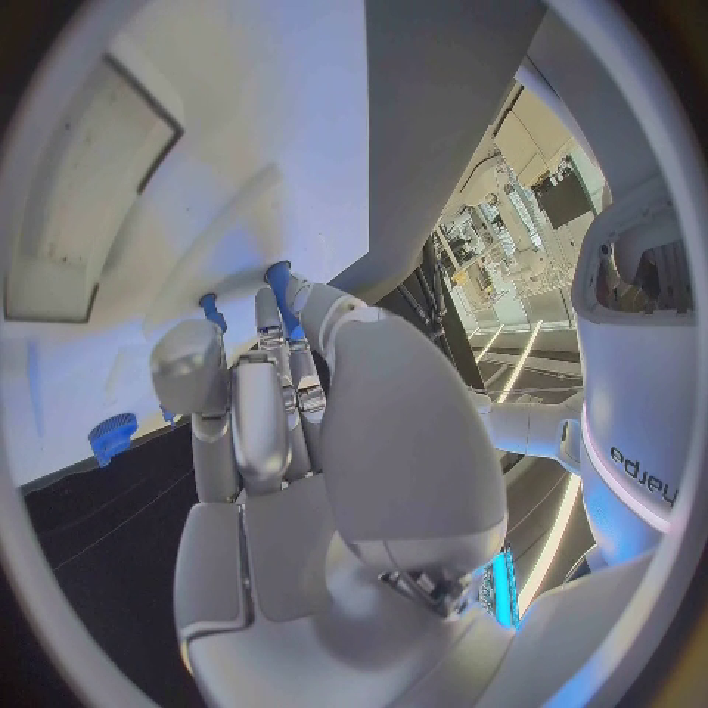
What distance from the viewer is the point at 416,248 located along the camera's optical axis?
36.0 cm

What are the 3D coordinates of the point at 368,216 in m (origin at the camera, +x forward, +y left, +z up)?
(0.158, -0.019, 0.096)

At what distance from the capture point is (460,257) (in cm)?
267.1

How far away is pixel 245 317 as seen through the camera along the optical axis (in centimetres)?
16.1

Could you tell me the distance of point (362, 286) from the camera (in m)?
0.353

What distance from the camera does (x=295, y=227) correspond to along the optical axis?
0.376 feet

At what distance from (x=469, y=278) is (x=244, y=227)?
12.054 ft

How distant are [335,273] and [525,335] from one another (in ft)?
14.511

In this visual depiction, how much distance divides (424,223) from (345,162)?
21.5 centimetres

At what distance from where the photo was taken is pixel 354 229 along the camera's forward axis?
16.5 centimetres

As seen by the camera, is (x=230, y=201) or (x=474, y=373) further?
(x=474, y=373)

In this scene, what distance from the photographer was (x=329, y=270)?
0.672 feet

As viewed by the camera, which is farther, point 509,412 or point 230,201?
point 509,412

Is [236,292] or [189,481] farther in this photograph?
[189,481]

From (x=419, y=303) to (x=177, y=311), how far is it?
0.680m

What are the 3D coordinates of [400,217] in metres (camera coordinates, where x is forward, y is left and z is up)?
(0.200, -0.060, 0.122)

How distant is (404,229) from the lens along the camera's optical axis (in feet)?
0.775

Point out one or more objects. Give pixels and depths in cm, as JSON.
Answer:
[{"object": "blue peg", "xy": [278, 275], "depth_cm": 12.3}]
